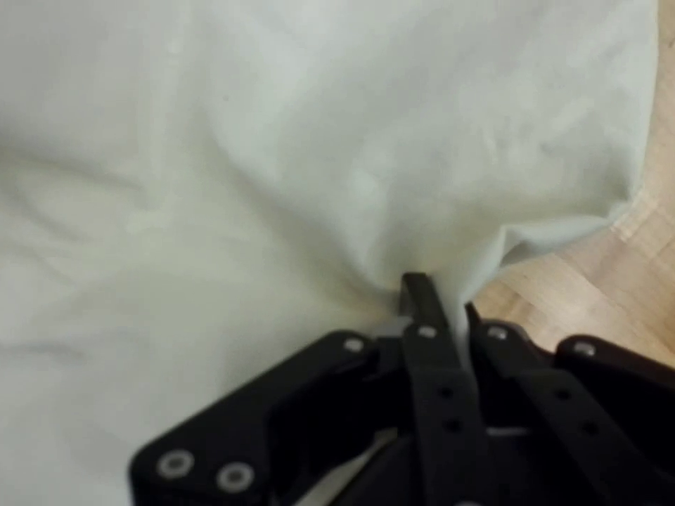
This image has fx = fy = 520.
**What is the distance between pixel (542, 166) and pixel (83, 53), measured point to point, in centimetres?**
17 centimeters

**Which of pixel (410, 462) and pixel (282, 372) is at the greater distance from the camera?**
pixel (282, 372)

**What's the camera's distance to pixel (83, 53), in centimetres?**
18 centimeters

